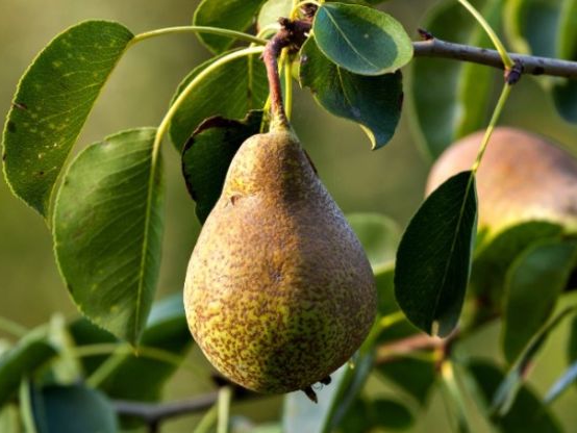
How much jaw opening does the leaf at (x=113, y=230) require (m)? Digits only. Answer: 0.039
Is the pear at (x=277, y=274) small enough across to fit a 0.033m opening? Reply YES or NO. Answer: NO.
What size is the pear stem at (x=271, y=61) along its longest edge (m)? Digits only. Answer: 0.036
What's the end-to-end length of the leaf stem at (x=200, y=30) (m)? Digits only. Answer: 0.045
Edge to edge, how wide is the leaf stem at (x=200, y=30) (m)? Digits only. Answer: 0.002
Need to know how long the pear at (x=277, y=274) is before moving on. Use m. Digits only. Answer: 0.084
